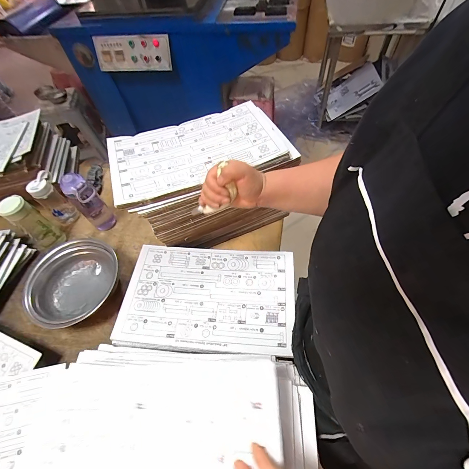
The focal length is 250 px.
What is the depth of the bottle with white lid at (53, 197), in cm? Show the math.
Edge pixels: (35, 178), (75, 220)
Physical size ≈ 19.7 cm
Apparent size = √((75 − 35)² + (220 − 178)²) = 58 px
Depth = focal length × physical size ÷ apparent size = 250 × 19.7 ÷ 58 = 84.9 cm
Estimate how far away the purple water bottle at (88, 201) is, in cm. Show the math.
Edge pixels: (64, 175), (112, 228)
Physical size ≈ 22.5 cm
Apparent size = √((112 − 64)² + (228 − 175)²) = 72 px
Depth = focal length × physical size ÷ apparent size = 250 × 22.5 ÷ 72 = 78.1 cm
